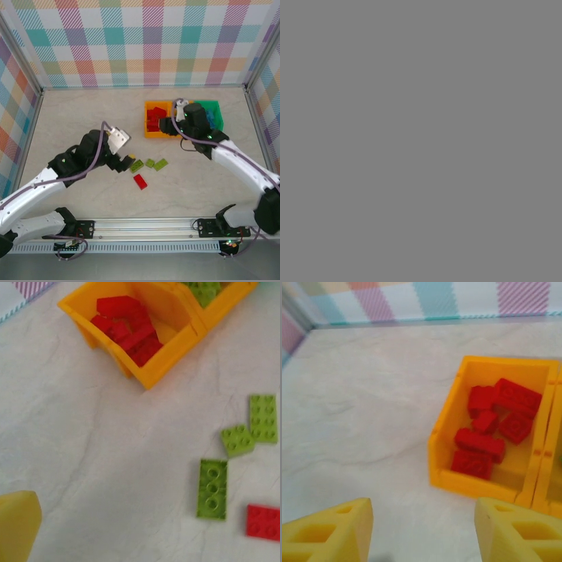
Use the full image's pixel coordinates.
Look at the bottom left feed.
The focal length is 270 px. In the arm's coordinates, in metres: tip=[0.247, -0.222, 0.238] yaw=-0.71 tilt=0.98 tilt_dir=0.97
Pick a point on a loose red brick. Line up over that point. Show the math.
Loose red brick: at (278, 524)
Where the gripper would land: (205, 539)
Error right in the image: about 0.075 m
Error up in the image: about 0.011 m
Image right, in the arm's axes = (cos(yaw), sin(yaw)) = (cos(-0.71), sin(-0.71)) = (0.758, -0.652)
Image up, in the arm's axes = (-sin(yaw), cos(yaw)) = (0.652, 0.758)
Move = error right * image right + error up * image up = 0.075 * (0.758, -0.652) + 0.011 * (0.652, 0.758) = (0.064, -0.041) m
Goal = tip + move = (0.247, -0.222) + (0.064, -0.041) = (0.311, -0.263) m
Length of the move = sqrt(0.064^2 + (-0.041)^2) = 0.076 m
Already lined up (within 0.02 m)? 0.076 >= 0.02, so no
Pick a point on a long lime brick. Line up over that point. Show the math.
Long lime brick: at (212, 488)
Where the gripper would land: (205, 539)
Error right in the image: about 0.012 m
Error up in the image: about 0.049 m
Image right, in the arm's axes = (cos(yaw), sin(yaw)) = (cos(-0.71), sin(-0.71)) = (0.758, -0.652)
Image up, in the arm's axes = (-sin(yaw), cos(yaw)) = (0.652, 0.758)
Move = error right * image right + error up * image up = 0.012 * (0.758, -0.652) + 0.049 * (0.652, 0.758) = (0.041, 0.029) m
Goal = tip + move = (0.247, -0.222) + (0.041, 0.029) = (0.288, -0.193) m
Length of the move = sqrt(0.041^2 + 0.029^2) = 0.050 m
Already lined up (within 0.02 m)? 0.050 >= 0.02, so no
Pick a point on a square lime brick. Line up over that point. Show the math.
Square lime brick: at (237, 440)
Where the gripper would land: (205, 539)
Error right in the image: about 0.045 m
Error up in the image: about 0.101 m
Image right, in the arm's axes = (cos(yaw), sin(yaw)) = (cos(-0.71), sin(-0.71)) = (0.758, -0.652)
Image up, in the arm's axes = (-sin(yaw), cos(yaw)) = (0.652, 0.758)
Move = error right * image right + error up * image up = 0.045 * (0.758, -0.652) + 0.101 * (0.652, 0.758) = (0.100, 0.047) m
Goal = tip + move = (0.247, -0.222) + (0.100, 0.047) = (0.347, -0.175) m
Length of the move = sqrt(0.100^2 + 0.047^2) = 0.110 m
Already lined up (within 0.02 m)? 0.110 >= 0.02, so no
